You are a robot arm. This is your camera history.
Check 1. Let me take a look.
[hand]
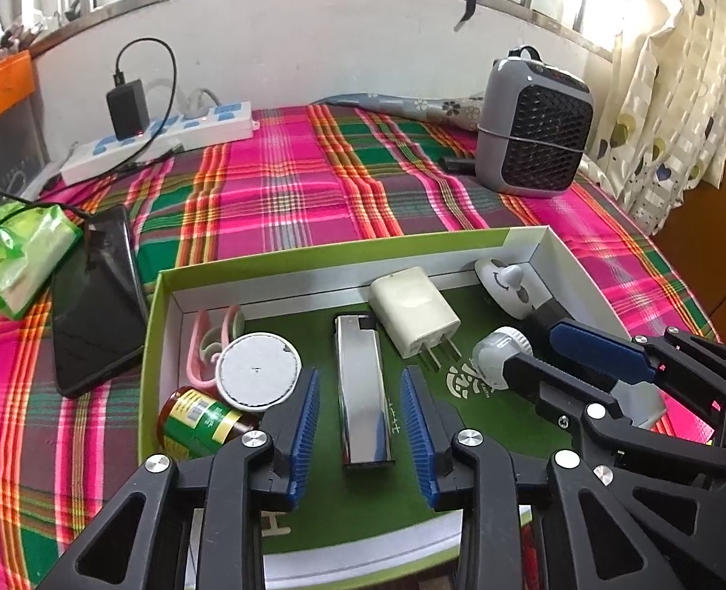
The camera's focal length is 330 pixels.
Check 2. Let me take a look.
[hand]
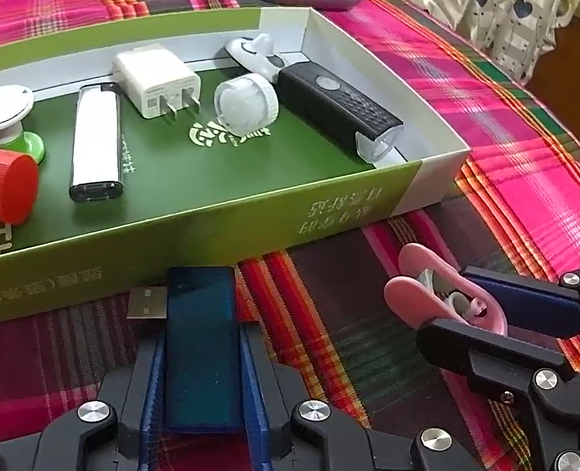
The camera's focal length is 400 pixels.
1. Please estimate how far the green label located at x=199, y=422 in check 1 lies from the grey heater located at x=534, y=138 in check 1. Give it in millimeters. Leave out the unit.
300
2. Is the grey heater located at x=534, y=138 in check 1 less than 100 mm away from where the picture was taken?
Nope.
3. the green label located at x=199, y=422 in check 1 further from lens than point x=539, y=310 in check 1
Nope.
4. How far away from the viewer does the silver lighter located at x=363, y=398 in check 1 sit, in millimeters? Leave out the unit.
136
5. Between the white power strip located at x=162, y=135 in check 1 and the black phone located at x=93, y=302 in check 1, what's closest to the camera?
black phone
